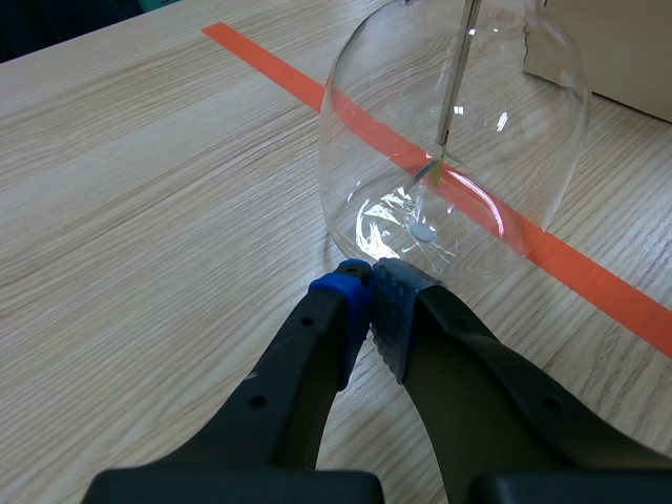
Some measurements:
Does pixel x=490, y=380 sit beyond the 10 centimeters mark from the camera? No
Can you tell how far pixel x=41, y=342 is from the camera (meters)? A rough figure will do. 0.17 meters
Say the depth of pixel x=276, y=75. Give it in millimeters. 277 millimeters
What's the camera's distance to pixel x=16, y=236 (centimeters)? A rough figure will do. 20 centimeters
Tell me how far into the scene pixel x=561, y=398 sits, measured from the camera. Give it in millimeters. 66 millimeters
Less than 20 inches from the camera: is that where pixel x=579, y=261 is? Yes
